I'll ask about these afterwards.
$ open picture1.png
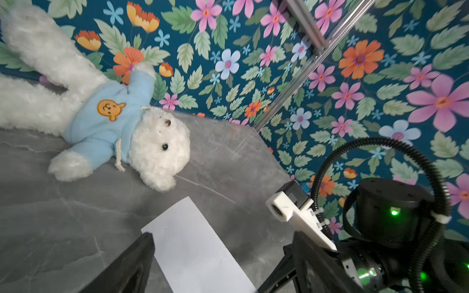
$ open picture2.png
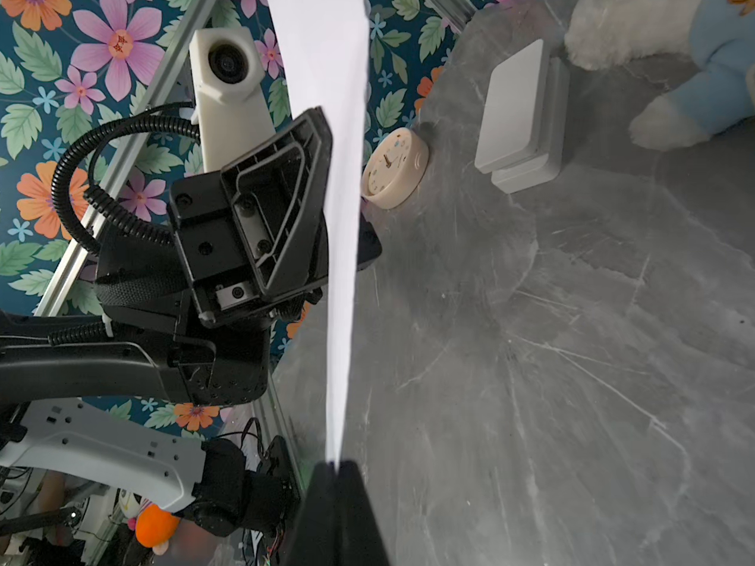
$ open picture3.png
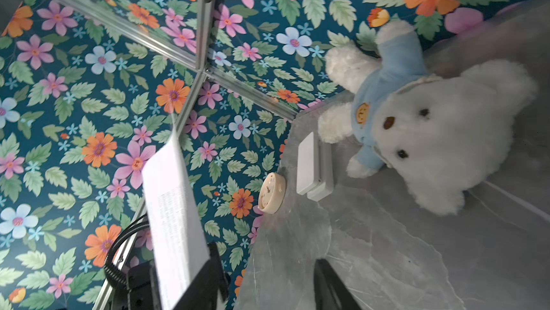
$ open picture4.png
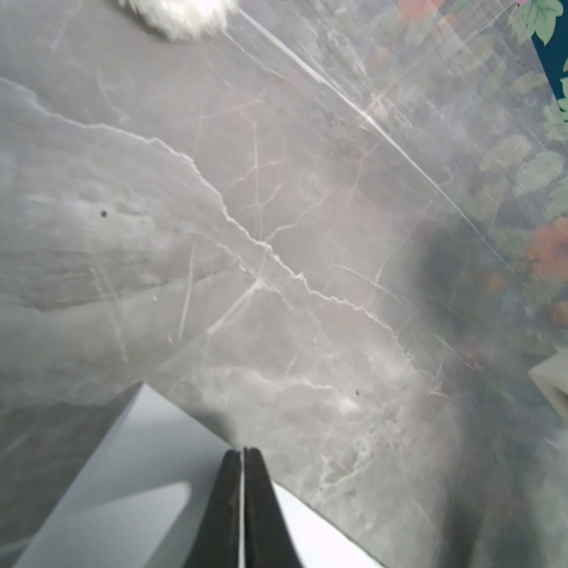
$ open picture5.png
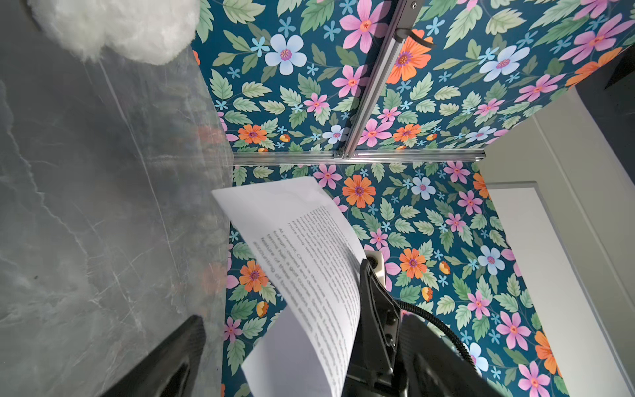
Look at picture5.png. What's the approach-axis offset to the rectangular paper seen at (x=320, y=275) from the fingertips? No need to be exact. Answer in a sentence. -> In the gripper's forward direction, the gap from the tips to the rectangular paper seen at (x=320, y=275) measures 5 cm.
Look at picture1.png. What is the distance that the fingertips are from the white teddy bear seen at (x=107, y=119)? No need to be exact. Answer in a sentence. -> The Euclidean distance from the gripper fingertips to the white teddy bear seen at (x=107, y=119) is 26 cm.
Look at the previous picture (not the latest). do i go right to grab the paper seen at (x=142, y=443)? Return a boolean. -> false
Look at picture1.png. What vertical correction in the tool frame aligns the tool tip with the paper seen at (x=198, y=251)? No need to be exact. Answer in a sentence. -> In the eye-in-hand camera, the up/down gap between the gripper's aim and the paper seen at (x=198, y=251) is 11 cm down.
